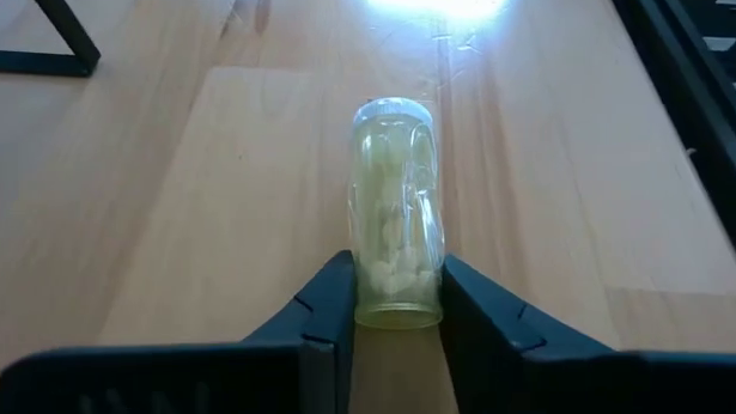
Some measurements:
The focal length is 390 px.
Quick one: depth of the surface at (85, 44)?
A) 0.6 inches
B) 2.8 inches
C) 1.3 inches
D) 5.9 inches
D) 5.9 inches
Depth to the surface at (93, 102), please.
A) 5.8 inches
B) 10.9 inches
A) 5.8 inches
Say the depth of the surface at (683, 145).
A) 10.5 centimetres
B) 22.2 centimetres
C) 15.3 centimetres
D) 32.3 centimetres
C) 15.3 centimetres
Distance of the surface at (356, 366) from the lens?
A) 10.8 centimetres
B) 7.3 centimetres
B) 7.3 centimetres
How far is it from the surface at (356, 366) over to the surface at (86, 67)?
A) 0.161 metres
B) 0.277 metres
A) 0.161 metres
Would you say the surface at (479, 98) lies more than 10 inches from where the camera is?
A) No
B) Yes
A) No
